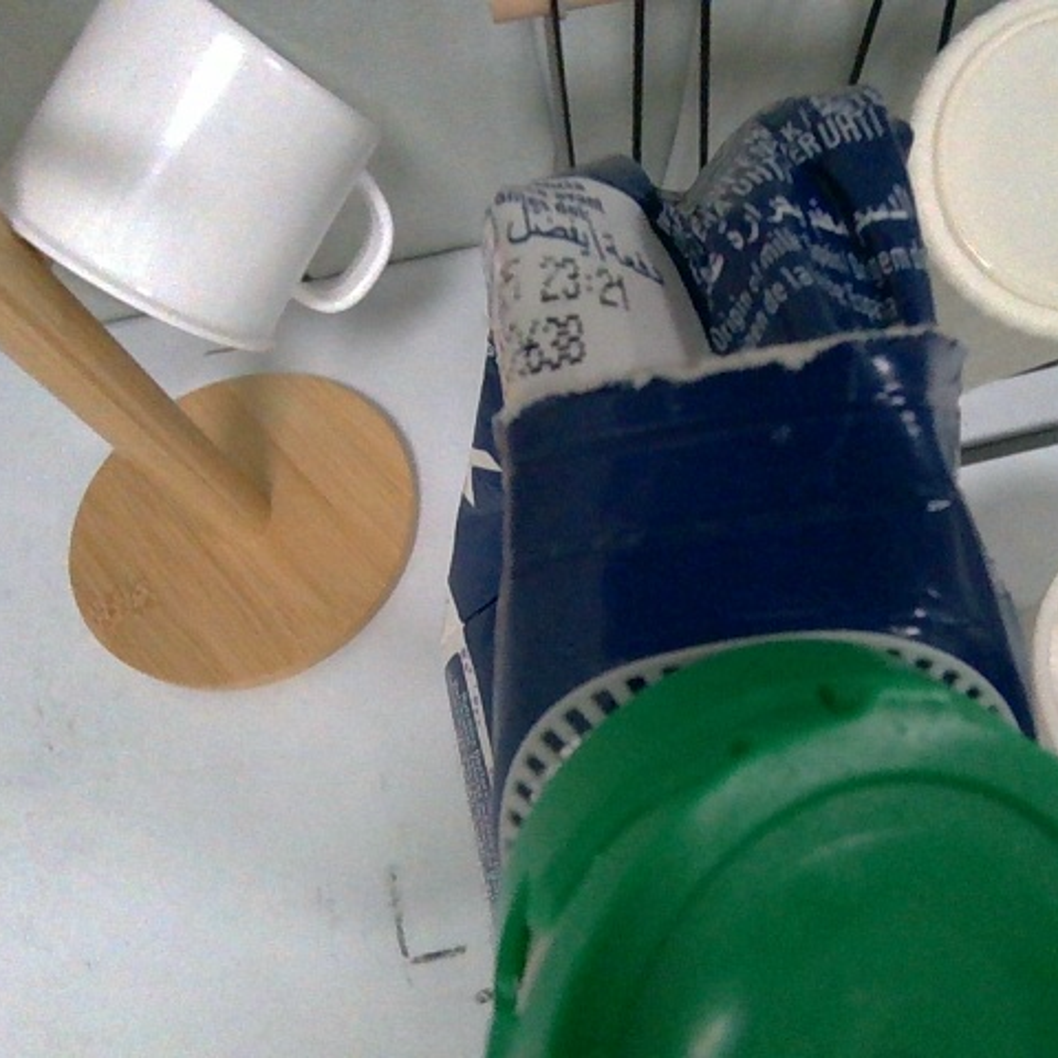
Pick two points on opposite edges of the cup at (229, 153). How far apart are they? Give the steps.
True size ≈ 6.6 cm
Opposite edges: (132, 305), (288, 64)
Size in pixels = √((288 − 132)² + (305 − 64)²) = 287 px
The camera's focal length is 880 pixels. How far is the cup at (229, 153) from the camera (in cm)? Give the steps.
Distance from the camera = focal length × true size ÷ size in pixels = 880 × 6.6 ÷ 287 = 20.2 cm
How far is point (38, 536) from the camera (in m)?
0.338
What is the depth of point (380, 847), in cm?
28.6
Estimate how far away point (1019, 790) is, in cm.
6.1
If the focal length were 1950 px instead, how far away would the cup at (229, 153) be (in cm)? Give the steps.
Distance from the camera = focal length × true size ÷ size in pixels = 1950 × 6.6 ÷ 287 = 44.8 cm
